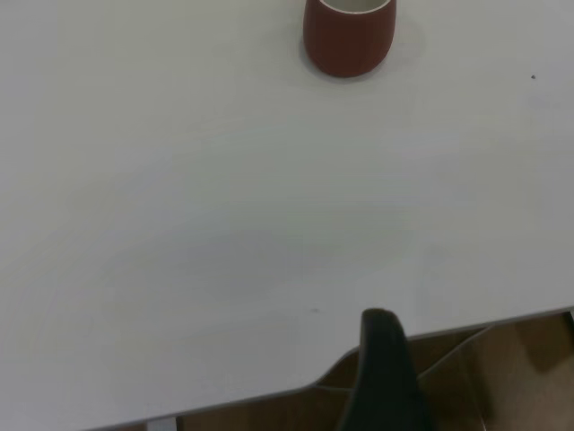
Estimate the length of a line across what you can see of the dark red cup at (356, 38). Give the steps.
True size ≈ 8.9 cm
Edge pixels: (303, 38), (392, 38)
Size in pixels = 392 − 303 = 89 px
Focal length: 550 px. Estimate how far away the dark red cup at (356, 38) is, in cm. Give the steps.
Depth = focal length × true size ÷ size in pixels = 550 × 8.9 ÷ 89 = 55.0 cm
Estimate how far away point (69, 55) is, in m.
0.591
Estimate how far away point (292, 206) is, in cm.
52.1
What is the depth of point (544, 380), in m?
1.370
